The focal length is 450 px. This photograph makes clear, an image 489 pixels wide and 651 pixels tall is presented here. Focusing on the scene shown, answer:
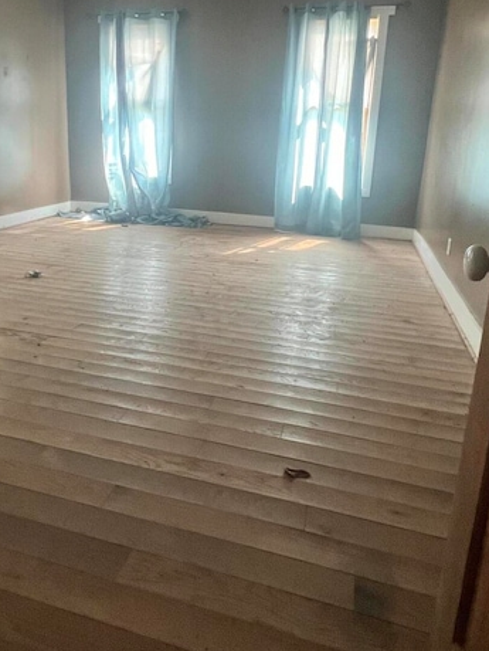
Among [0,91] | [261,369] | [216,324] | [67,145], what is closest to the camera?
[261,369]

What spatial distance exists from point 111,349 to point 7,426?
2.21 feet

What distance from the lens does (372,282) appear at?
354 cm

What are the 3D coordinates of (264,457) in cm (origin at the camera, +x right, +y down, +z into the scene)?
(6, 42, 165)

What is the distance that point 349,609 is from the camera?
120cm

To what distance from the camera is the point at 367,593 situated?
1244 mm

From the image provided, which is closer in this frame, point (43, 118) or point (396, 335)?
point (396, 335)

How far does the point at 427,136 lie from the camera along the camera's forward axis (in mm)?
4471

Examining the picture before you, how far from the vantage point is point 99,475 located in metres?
1.50

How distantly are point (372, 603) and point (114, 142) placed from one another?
16.6ft

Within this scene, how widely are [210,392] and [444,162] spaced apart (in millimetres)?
2815

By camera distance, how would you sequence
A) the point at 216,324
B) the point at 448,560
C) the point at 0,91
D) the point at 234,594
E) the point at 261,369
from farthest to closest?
the point at 0,91
the point at 216,324
the point at 261,369
the point at 234,594
the point at 448,560

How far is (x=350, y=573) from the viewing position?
50.6 inches

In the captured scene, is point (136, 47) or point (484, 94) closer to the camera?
point (484, 94)

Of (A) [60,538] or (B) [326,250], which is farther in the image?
(B) [326,250]

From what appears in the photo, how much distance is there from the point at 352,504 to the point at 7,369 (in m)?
1.51

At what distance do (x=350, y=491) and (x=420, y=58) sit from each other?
4.42 metres

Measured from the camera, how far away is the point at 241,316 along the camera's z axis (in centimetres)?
275

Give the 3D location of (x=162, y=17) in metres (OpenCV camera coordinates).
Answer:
(-0.92, -3.44, 4.48)

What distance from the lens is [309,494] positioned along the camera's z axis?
1.51 metres

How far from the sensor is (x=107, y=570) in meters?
1.22

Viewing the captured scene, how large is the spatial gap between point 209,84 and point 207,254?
220 cm

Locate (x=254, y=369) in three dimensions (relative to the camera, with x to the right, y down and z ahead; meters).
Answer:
(0.03, 0.18, 2.19)
